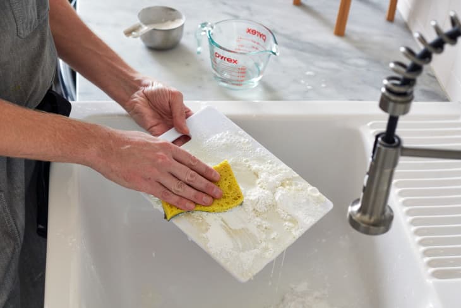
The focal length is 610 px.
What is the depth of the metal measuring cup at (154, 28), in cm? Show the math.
Opposite edges: (124, 30), (183, 30)
True size ≈ 13.4 cm
Apparent size = 183 - 124 = 59 px
Depth = focal length × true size / apparent size = 610 × 13.4 / 59 = 138.5 cm
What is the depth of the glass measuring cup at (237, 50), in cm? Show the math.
Opposite edges: (197, 52), (278, 52)
True size ≈ 17.2 cm
Apparent size = 278 - 197 = 81 px
Depth = focal length × true size / apparent size = 610 × 17.2 / 81 = 129.5 cm
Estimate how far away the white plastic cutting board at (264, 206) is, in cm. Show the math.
Opposite edges: (187, 118), (312, 225)
True size ≈ 26.0 cm
Apparent size = √((312 - 187)² + (225 - 118)²) = 165 px
Depth = focal length × true size / apparent size = 610 × 26.0 / 165 = 96.1 cm
